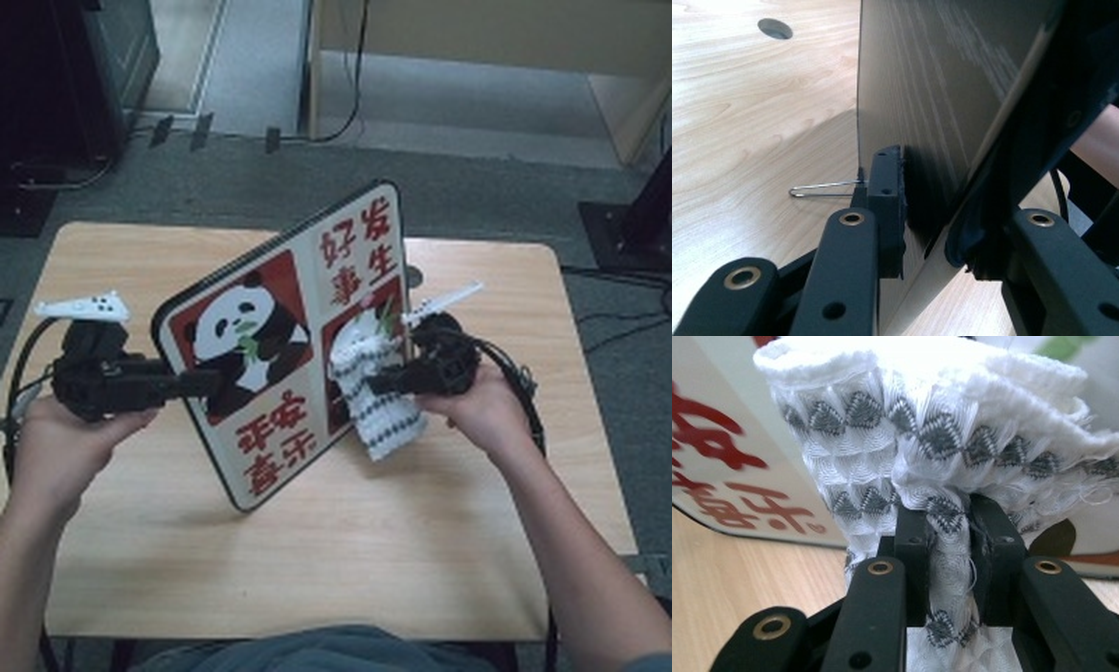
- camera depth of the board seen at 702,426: 14 cm
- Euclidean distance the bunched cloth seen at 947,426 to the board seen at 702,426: 12 cm
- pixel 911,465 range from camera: 8 cm
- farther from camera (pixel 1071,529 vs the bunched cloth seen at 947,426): pixel 1071,529
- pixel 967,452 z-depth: 8 cm
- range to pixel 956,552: 8 cm
